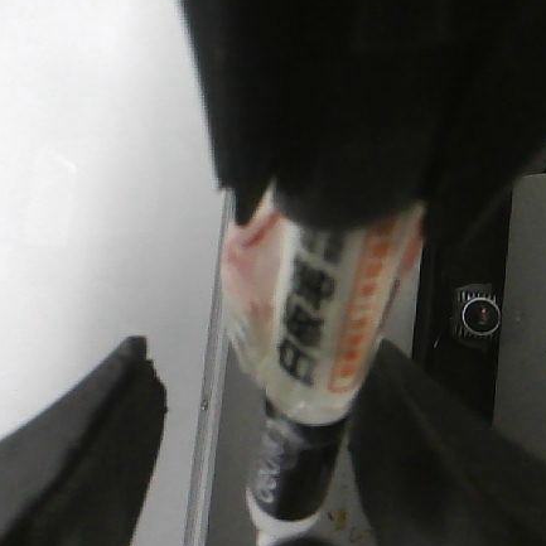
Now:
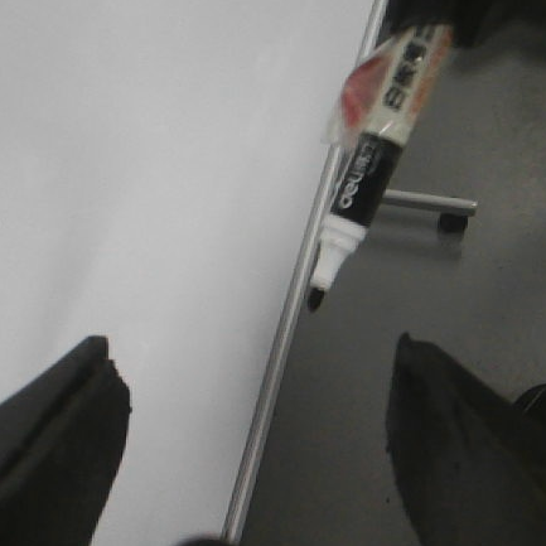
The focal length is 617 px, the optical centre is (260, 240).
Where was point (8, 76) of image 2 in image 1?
out of view
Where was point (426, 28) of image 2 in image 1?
moved
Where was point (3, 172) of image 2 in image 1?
out of view
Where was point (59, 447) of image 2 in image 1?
on the gripper
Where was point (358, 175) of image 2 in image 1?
moved
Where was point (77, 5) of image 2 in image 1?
out of view
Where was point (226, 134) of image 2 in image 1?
out of view
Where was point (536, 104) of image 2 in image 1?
out of view
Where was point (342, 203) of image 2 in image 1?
moved
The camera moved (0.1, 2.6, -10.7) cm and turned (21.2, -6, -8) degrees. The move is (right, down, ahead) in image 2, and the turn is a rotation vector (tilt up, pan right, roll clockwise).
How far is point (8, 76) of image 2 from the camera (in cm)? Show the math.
In image 1: out of view, so can't triangulate
Estimated depth ≈ 35.4 cm
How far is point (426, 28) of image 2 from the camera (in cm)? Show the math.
In image 1: it moved, so can't triangulate
Estimated depth ≈ 19.4 cm
